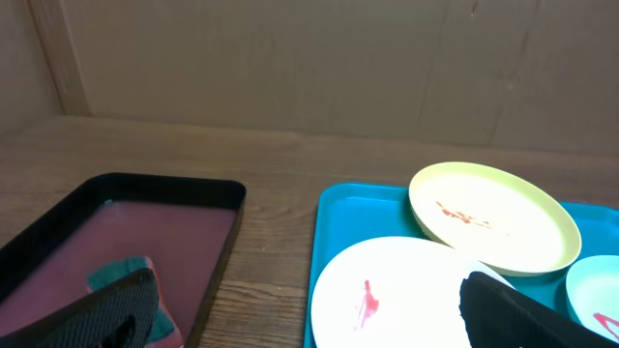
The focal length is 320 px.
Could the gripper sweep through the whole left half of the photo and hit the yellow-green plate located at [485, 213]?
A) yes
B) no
B
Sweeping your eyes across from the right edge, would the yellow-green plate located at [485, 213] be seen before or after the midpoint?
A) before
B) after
A
